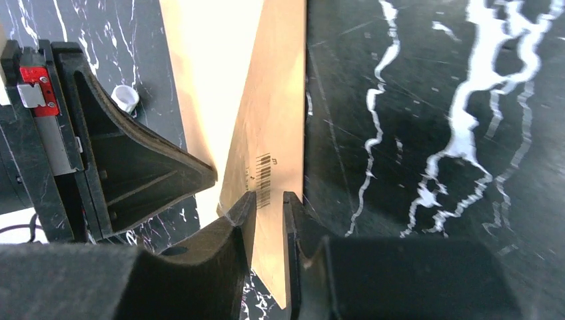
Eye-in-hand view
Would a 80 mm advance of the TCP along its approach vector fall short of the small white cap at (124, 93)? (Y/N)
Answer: Y
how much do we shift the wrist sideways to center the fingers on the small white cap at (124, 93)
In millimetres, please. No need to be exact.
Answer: 124 left
